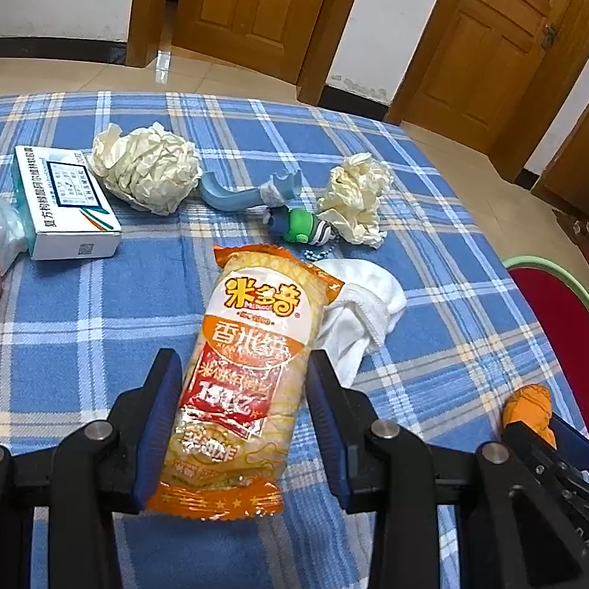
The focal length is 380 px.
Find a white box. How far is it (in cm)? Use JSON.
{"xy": [66, 201], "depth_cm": 18.5}
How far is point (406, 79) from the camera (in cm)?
154.7
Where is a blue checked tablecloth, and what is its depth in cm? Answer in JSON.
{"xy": [69, 348], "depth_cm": 16.2}
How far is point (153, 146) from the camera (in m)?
0.193
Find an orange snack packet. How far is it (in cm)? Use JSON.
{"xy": [252, 366], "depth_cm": 10.9}
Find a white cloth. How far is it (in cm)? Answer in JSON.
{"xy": [362, 311], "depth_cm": 17.0}
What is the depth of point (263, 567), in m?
0.116
